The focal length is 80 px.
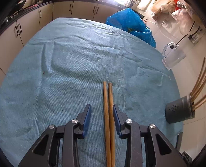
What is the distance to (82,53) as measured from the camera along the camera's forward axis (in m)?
0.171

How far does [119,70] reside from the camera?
0.183 metres

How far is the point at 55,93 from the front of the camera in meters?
0.118

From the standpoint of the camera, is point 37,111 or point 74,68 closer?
point 37,111

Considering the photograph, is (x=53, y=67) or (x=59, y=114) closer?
(x=59, y=114)

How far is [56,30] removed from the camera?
7.25 inches

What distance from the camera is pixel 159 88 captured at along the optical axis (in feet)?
0.699

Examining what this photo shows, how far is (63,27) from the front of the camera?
200 mm

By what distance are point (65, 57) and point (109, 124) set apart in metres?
0.161

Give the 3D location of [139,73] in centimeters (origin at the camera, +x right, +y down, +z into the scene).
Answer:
(10.5, -3.4, 20.3)

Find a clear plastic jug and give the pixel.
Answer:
[172,56]

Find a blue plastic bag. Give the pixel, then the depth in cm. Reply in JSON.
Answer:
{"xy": [130, 25], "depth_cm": 47.8}

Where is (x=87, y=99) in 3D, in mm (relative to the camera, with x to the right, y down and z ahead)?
(-25, 23, 132)

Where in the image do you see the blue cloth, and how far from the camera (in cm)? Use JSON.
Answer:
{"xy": [72, 66], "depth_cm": 14.8}

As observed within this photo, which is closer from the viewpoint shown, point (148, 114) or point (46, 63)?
point (46, 63)

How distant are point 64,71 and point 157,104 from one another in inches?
9.84

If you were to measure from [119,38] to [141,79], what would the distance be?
0.576ft

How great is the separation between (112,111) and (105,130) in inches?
1.36

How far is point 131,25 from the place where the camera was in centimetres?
47.0

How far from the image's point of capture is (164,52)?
0.290m
